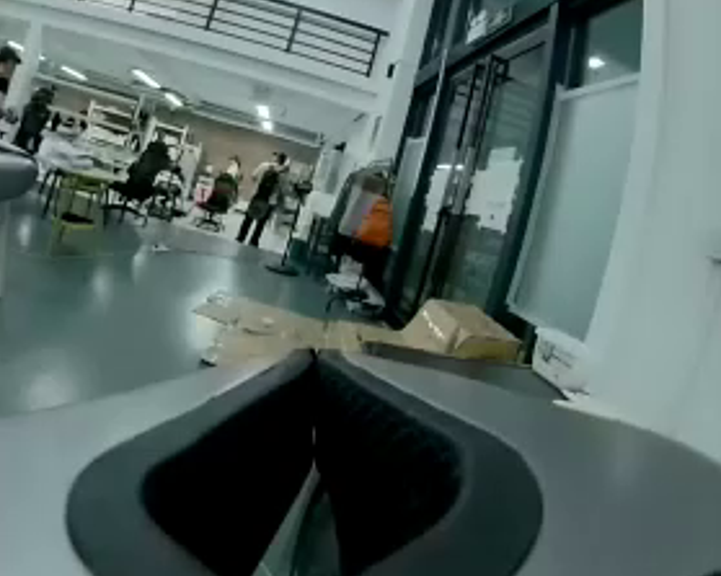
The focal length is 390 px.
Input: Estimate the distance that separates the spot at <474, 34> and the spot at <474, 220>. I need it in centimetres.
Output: 153.7 centimetres.
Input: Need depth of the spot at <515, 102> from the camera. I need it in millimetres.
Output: 2306 millimetres.
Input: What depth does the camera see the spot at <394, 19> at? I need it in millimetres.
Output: 4678 millimetres.
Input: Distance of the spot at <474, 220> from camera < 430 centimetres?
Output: Yes.
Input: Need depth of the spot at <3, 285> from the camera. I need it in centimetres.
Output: 182.7 centimetres.
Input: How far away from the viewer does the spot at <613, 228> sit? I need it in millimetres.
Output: 1537 millimetres.
